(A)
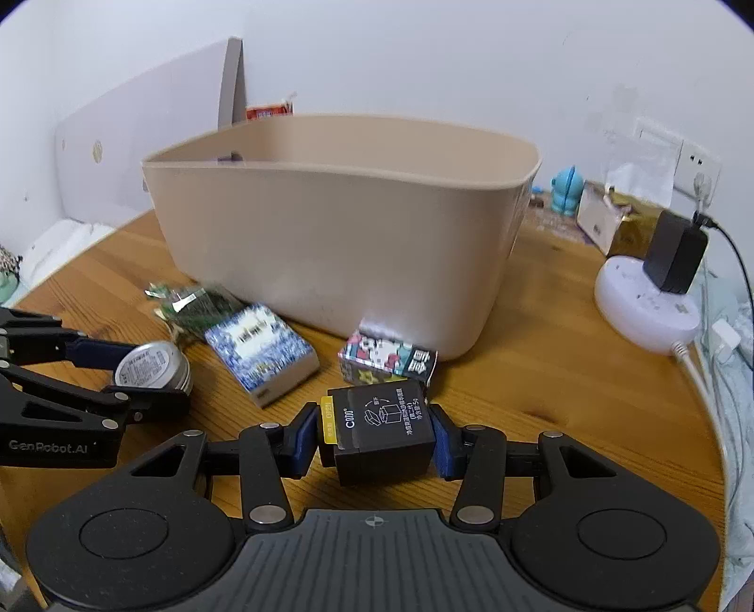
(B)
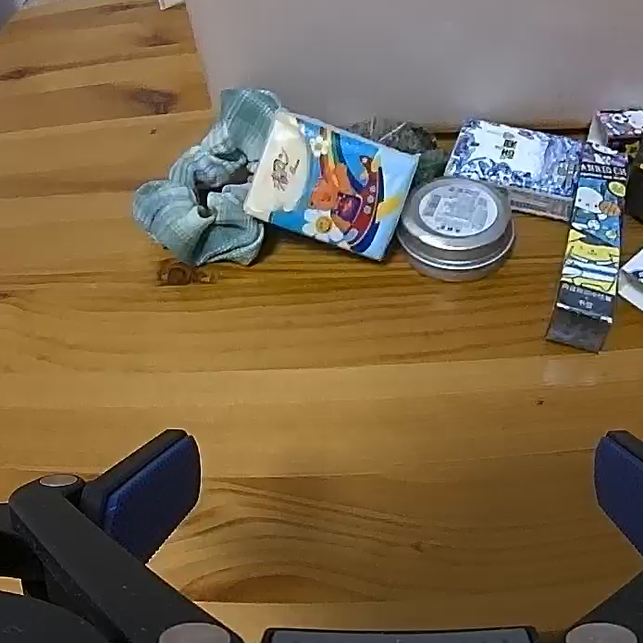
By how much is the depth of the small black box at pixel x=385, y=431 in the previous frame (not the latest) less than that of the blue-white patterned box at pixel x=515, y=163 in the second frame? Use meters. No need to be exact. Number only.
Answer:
0.21
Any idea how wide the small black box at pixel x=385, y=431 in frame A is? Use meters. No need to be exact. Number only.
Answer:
0.03
